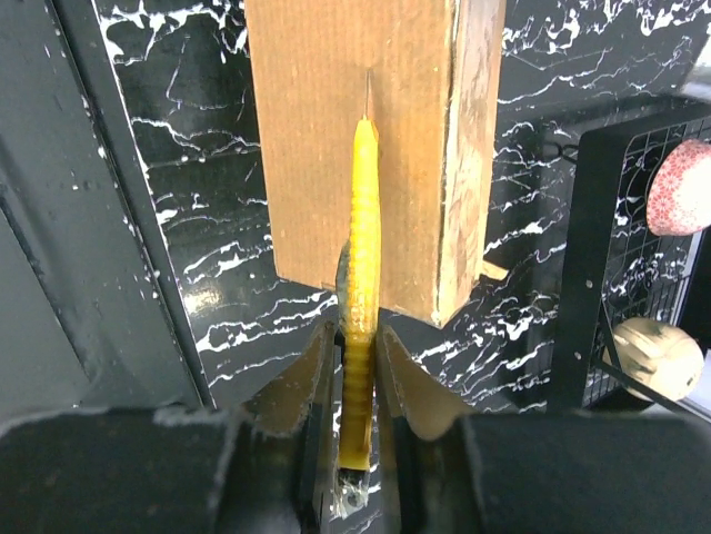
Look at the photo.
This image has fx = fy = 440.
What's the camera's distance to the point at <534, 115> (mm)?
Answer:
Estimated at 413 millimeters.
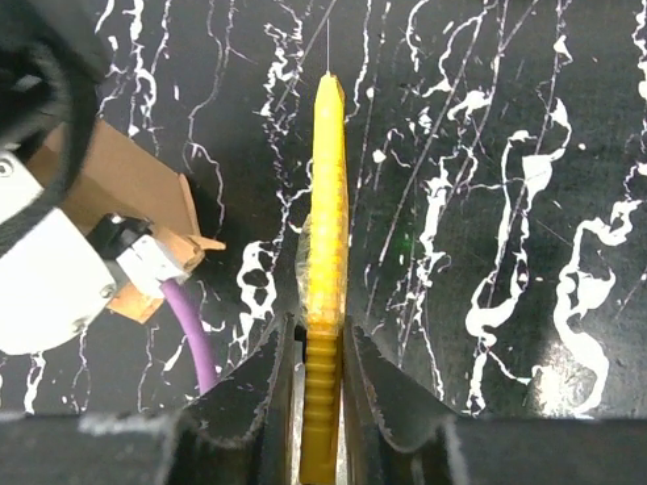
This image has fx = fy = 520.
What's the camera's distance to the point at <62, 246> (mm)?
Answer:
Estimated at 183 millimeters.
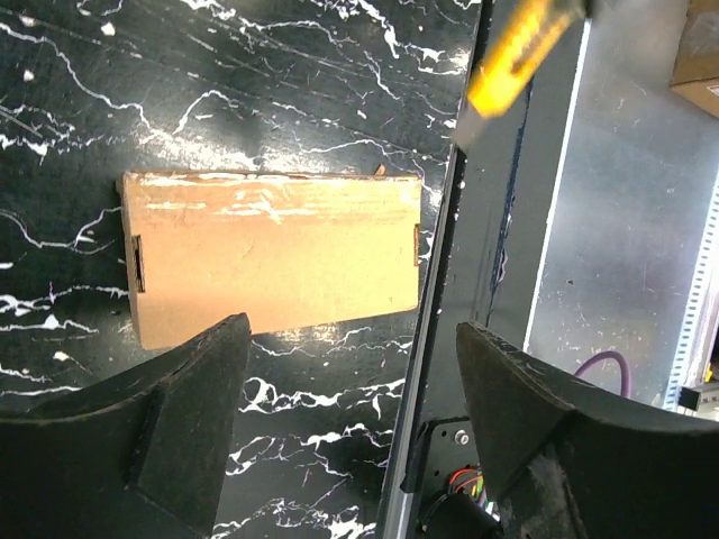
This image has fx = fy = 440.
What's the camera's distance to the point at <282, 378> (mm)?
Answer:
Estimated at 330 millimeters.
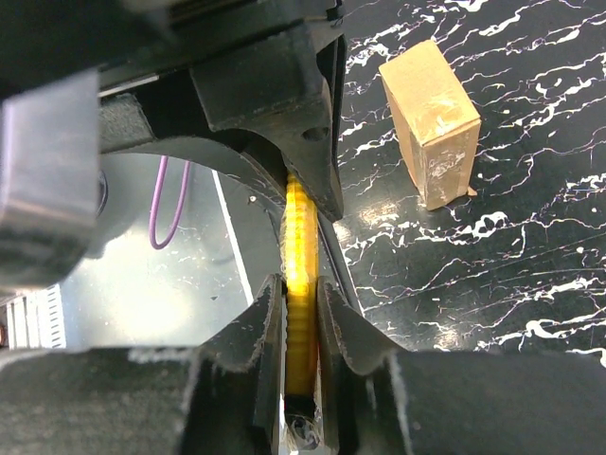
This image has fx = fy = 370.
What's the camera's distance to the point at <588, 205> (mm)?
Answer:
Estimated at 419 millimeters.
